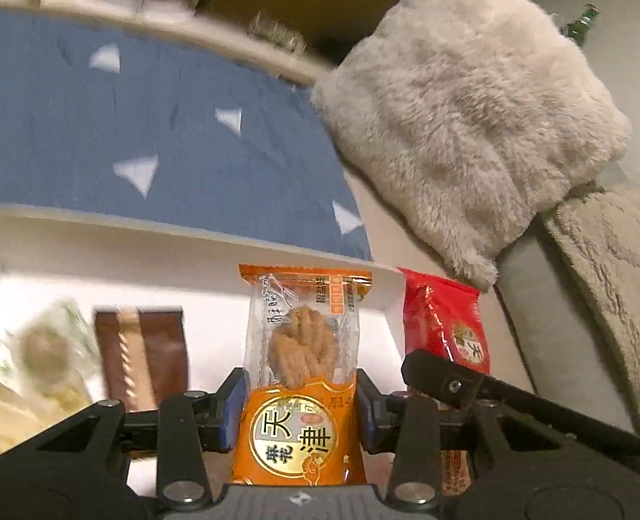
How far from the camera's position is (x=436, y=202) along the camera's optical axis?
45.4cm

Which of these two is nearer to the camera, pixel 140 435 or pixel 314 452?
pixel 140 435

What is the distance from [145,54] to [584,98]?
52.4cm

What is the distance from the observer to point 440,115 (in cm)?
41.3

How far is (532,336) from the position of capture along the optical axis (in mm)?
484

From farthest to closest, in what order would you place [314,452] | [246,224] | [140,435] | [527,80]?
[527,80], [246,224], [314,452], [140,435]

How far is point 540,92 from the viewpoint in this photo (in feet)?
1.25

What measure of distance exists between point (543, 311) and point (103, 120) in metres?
0.56

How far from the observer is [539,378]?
461 millimetres

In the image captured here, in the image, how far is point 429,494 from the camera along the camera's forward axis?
5.8cm

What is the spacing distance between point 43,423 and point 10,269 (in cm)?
10.7

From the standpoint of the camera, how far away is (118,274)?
215 millimetres

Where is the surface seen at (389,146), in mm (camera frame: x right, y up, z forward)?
(83, 136, 449)

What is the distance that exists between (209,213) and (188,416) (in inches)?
8.89

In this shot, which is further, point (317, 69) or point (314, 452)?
point (317, 69)

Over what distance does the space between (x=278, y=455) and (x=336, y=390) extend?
0.03 metres

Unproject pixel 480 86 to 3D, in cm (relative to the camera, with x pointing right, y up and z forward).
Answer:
(18.2, 19.7, 38.6)

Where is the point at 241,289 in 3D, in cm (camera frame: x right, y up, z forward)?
(-5.4, -2.0, 26.5)

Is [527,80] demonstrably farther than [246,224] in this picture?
Yes

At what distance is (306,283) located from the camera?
0.15 metres

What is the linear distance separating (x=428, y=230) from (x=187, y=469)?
0.43 meters

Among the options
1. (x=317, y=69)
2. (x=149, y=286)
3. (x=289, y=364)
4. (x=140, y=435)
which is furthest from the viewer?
(x=317, y=69)

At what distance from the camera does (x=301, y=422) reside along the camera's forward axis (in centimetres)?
11.5
